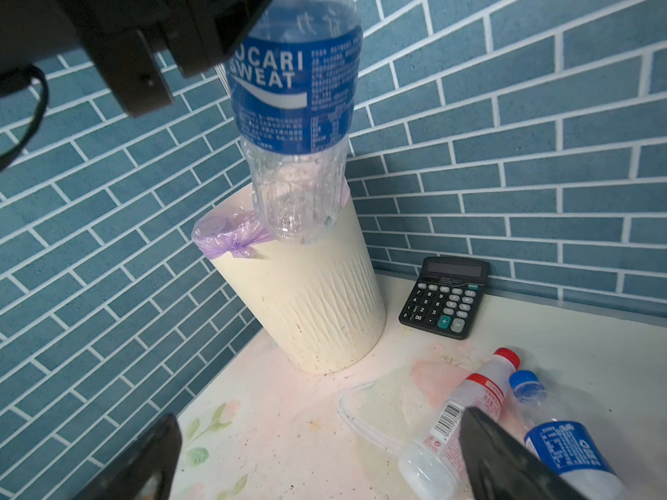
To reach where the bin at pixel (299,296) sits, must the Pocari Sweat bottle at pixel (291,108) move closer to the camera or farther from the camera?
farther
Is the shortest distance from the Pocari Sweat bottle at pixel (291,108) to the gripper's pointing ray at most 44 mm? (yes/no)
no
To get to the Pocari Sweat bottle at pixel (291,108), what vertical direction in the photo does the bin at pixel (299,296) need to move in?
up
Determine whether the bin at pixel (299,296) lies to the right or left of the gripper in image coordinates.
left
